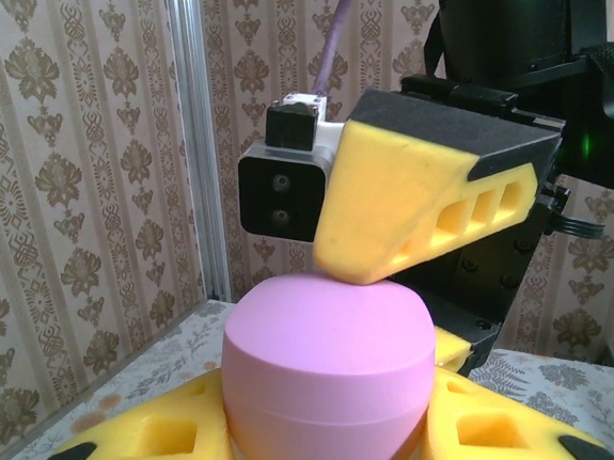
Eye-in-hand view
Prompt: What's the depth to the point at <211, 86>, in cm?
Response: It's about 77.1 cm away.

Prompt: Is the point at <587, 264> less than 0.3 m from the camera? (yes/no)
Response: No.

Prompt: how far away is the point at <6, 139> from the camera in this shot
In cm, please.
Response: Its depth is about 49.8 cm.

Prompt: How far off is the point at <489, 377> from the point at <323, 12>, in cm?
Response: Around 60.8 cm, point to point.

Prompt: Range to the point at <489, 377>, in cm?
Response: The depth is 58.3 cm.

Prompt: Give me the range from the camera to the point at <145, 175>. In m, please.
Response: That's 0.708 m.

